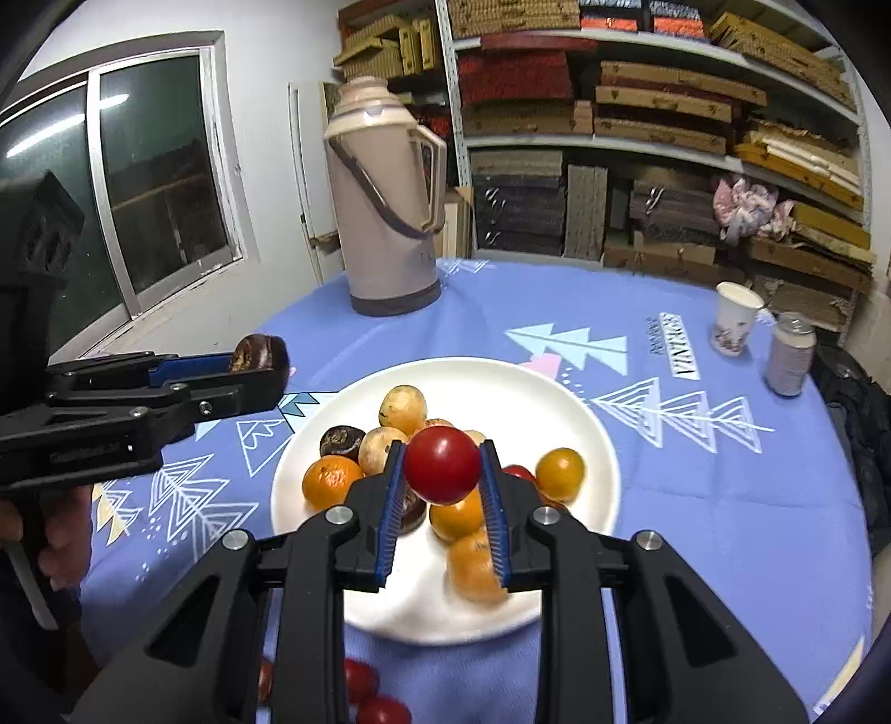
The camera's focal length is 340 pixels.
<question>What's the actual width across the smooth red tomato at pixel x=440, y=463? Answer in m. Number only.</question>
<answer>0.025</answer>
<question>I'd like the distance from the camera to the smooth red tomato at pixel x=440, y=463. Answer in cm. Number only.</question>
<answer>10.4</answer>
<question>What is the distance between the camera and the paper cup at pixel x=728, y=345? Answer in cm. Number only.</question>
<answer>33.7</answer>
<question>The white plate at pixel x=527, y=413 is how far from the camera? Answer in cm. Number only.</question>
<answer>29.8</answer>
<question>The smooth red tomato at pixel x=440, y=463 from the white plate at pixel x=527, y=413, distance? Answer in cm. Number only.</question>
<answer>20.9</answer>
